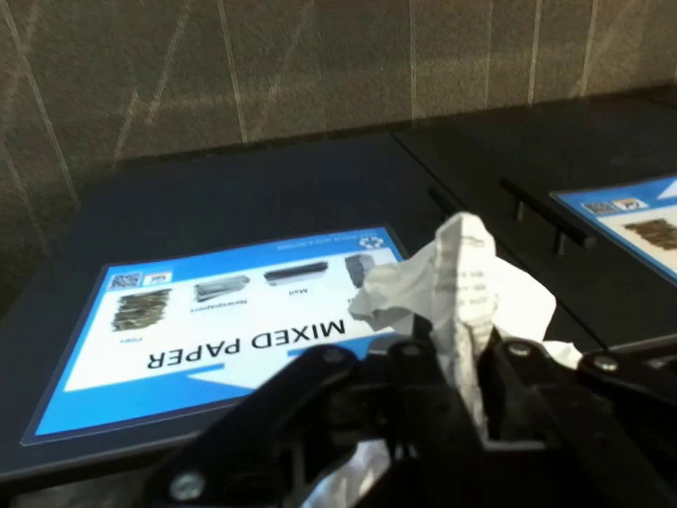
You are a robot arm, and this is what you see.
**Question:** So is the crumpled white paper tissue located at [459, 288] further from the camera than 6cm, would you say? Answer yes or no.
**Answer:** yes

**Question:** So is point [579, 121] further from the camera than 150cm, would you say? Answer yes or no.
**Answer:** no

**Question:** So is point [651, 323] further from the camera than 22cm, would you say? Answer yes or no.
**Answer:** yes

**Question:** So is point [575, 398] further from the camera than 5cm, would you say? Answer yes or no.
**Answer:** yes

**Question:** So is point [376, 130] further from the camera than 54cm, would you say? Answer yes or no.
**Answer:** yes

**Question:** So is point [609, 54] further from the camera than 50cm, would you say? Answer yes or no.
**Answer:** yes

